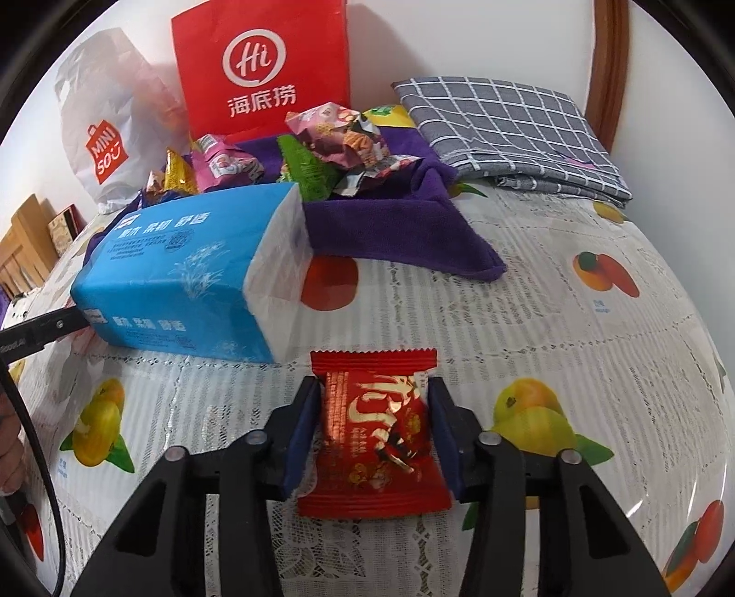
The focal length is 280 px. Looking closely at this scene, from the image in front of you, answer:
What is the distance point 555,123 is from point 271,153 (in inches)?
16.88

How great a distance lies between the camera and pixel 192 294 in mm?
98

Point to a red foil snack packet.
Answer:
(375,436)

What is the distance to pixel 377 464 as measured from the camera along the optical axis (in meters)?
0.093

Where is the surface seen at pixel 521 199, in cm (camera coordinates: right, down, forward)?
(15.3, -11.8, 24.9)

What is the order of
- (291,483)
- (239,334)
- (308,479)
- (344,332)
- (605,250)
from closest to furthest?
1. (291,483)
2. (308,479)
3. (239,334)
4. (344,332)
5. (605,250)

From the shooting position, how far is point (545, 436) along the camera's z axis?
0.105 metres

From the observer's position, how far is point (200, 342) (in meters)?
0.123

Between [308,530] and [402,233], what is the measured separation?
0.535 ft

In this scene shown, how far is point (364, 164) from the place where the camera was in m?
0.197

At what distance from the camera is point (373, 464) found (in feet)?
0.305

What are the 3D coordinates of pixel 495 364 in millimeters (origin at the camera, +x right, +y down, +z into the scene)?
(61, 26, 132)

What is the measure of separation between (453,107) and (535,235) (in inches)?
9.16

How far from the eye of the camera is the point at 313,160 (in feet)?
0.644

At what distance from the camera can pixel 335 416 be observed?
10.1 centimetres

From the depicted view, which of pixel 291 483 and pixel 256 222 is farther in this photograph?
pixel 256 222

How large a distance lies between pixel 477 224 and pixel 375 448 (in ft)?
0.610

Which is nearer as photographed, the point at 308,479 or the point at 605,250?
the point at 308,479
